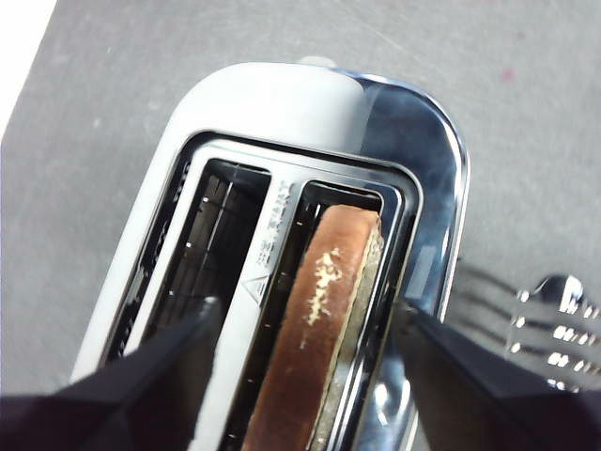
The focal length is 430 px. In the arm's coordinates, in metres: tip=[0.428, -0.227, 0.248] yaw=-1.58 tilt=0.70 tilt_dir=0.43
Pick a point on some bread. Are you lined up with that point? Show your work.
Bread: pixel (286, 418)
Going straight down, the gripper lands at: (312, 313)
Error right in the image: about -0.008 m
Error up in the image: about -0.031 m
Image right, in the arm's axes = (cos(yaw), sin(yaw)) = (cos(-1.58), sin(-1.58)) = (-0.009, -1.000)
Image up, in the arm's axes = (-sin(yaw), cos(yaw)) = (1.000, -0.009)
Move = error right * image right + error up * image up = -0.008 * (-0.009, -1.000) + (-0.031) * (1.000, -0.009) = (-0.031, 0.008) m
Target = tip + move = (0.428, -0.227) + (-0.031, 0.008) = (0.397, -0.219) m
Distance to move = sqrt((-0.031)^2 + 0.008^2) = 0.032 m
Lined up (within 0.02 m)? 0.032 >= 0.02, so no
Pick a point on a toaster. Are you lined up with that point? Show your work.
Toaster: pixel (268, 145)
Going straight down, the gripper lands at: (312, 313)
Error right in the image: about -0.037 m
Error up in the image: about 0.085 m
Image right, in the arm's axes = (cos(yaw), sin(yaw)) = (cos(-1.58), sin(-1.58)) = (-0.009, -1.000)
Image up, in the arm's axes = (-sin(yaw), cos(yaw)) = (1.000, -0.009)
Move = error right * image right + error up * image up = -0.037 * (-0.009, -1.000) + 0.085 * (1.000, -0.009) = (0.085, 0.036) m
Target = tip + move = (0.428, -0.227) + (0.085, 0.036) = (0.513, -0.191) m
Distance to move = sqrt(0.085^2 + 0.036^2) = 0.092 m
Lined up (within 0.02 m)? 0.092 >= 0.02, so no
